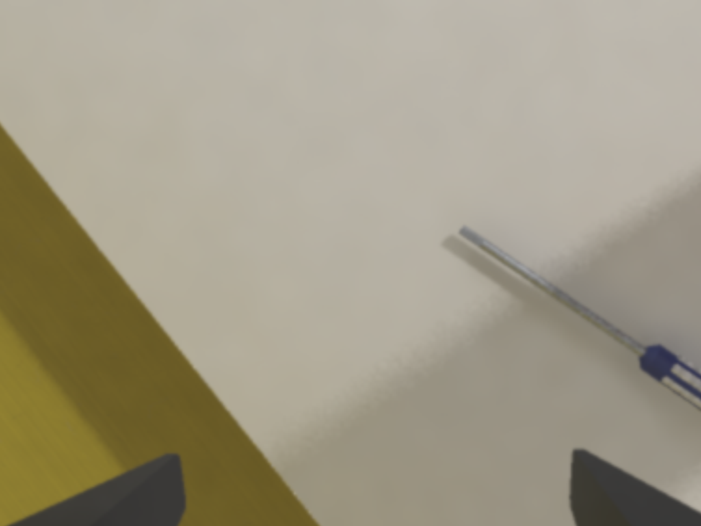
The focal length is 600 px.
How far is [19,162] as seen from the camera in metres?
0.674

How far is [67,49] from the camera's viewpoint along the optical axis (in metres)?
0.289

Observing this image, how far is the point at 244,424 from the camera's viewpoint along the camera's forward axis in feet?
0.908

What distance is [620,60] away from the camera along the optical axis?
0.212 meters

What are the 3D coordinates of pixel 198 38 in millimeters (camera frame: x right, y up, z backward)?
(-62, 94, -267)

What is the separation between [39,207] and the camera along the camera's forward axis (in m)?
0.647

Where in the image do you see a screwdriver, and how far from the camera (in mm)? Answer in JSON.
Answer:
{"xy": [649, 355], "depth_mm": 206}

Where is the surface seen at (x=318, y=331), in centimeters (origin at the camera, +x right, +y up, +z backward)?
(-1.3, -3.1, -26.1)

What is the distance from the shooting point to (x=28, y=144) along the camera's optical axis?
0.301 meters

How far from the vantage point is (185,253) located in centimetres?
27.9

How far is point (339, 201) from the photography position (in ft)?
0.828
